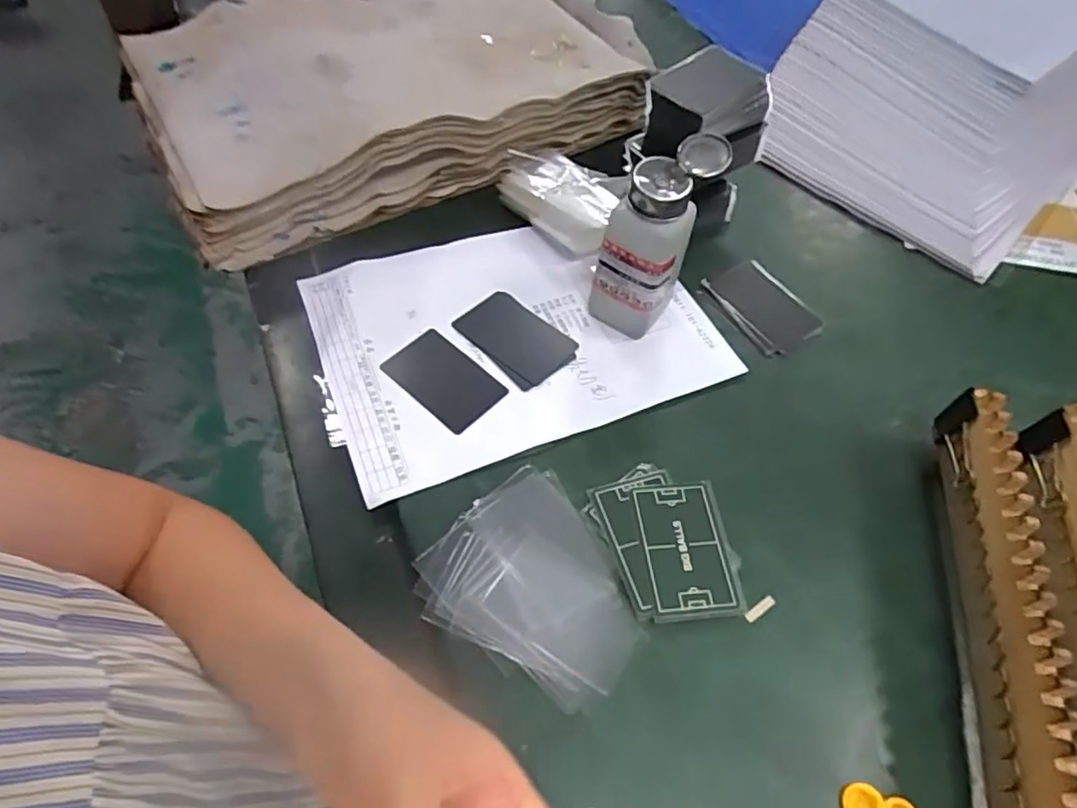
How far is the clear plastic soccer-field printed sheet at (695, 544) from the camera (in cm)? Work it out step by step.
Edge pixels: (676, 485), (700, 617)
Actual size ≈ 8.6 cm
Apparent size = √((700 - 676)² + (617 - 485)²) = 134 px
Focal length ≈ 620 px
Distance from the camera = focal length · actual size / apparent size = 620 · 8.6 / 134 = 39.8 cm
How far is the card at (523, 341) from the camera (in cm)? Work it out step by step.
Edge pixels: (478, 303), (555, 372)
Actual size ≈ 8.1 cm
Apparent size = √((555 - 478)² + (372 - 303)²) = 103 px
Distance from the camera = focal length · actual size / apparent size = 620 · 8.1 / 103 = 48.8 cm
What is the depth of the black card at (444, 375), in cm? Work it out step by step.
Edge pixels: (405, 346), (483, 414)
Actual size ≈ 7.8 cm
Apparent size = √((483 - 405)² + (414 - 346)²) = 103 px
Distance from the camera = focal length · actual size / apparent size = 620 · 7.8 / 103 = 47.0 cm
